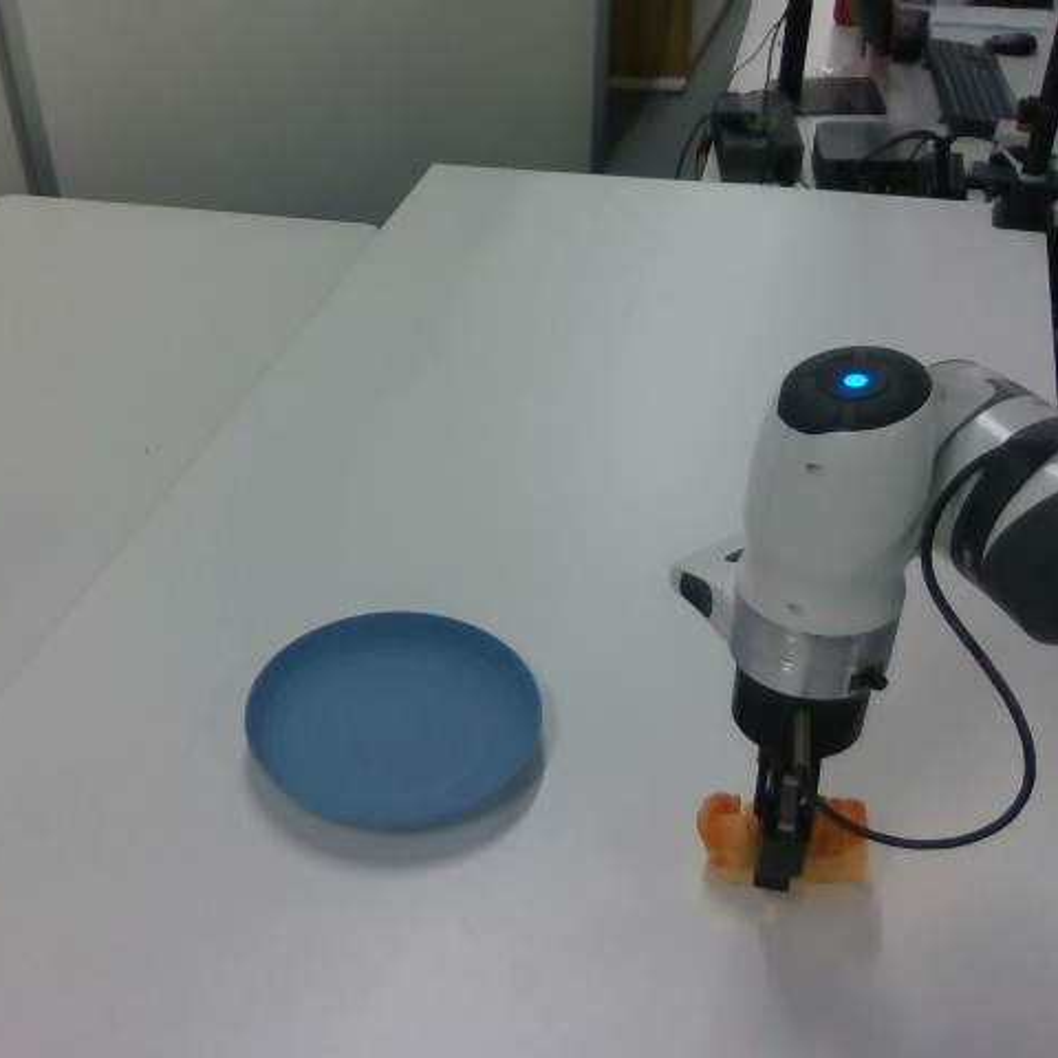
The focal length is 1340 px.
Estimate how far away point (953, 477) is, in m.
0.678
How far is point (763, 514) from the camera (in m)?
0.685
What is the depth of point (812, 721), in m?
0.747
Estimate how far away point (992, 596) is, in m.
0.676
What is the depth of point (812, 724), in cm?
74.8
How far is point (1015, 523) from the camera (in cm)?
64.8
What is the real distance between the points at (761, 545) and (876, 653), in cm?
9.0
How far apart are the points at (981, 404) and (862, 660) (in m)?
0.145
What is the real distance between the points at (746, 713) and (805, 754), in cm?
3.9
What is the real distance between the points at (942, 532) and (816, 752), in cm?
14.9
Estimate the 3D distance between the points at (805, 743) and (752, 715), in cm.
3.2
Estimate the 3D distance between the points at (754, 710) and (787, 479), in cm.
16.6
